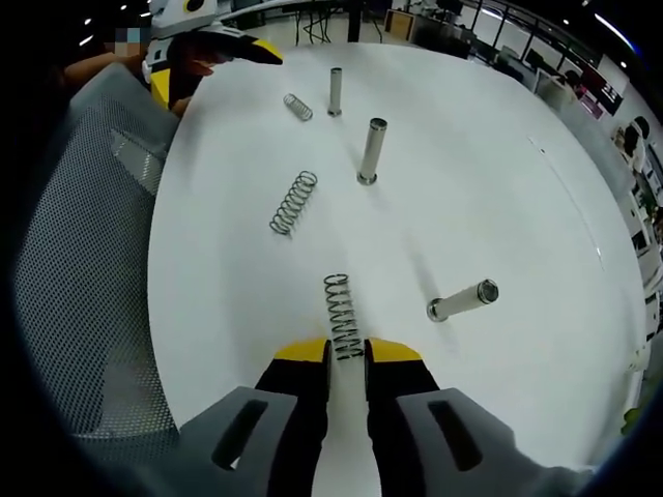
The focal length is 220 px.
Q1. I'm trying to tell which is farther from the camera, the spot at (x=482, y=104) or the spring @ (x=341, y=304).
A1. spot at (x=482, y=104)

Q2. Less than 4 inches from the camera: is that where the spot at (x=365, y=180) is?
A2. No.

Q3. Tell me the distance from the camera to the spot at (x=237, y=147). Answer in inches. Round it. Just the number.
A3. 7

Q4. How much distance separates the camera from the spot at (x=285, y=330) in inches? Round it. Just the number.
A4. 5

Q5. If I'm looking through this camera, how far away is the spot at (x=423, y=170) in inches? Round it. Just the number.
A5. 7

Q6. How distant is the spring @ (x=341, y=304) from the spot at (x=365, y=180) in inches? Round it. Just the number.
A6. 4

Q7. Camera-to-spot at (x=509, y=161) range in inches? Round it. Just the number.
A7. 8

